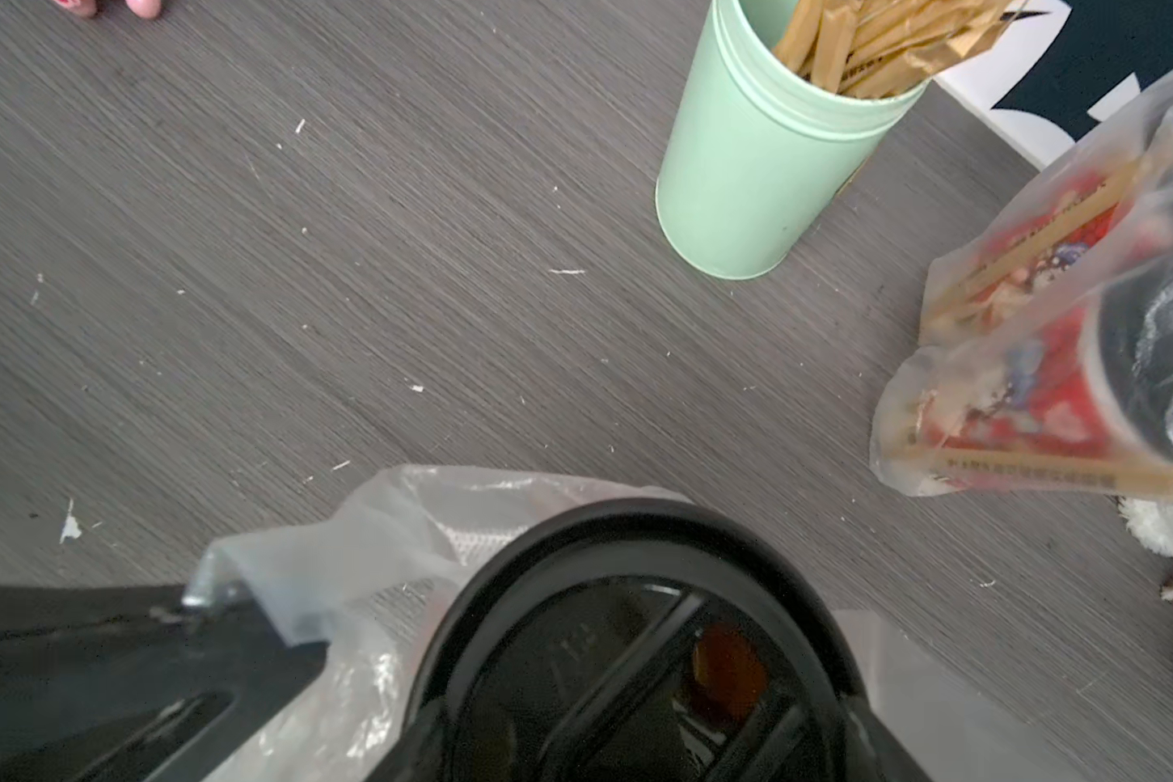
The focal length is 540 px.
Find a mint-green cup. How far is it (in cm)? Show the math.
Pixel: (769, 141)
Endpoints: (691, 68), (891, 127)
Size in the image = √((891 - 691)² + (127 - 68)²) = 209 px
Actual size ≈ 9.9 cm
Depth = focal length × actual size / size in the image = 540 × 9.9 / 209 = 25.6 cm
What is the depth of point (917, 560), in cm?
35.7
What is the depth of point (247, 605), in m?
0.10
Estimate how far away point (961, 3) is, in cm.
17.1
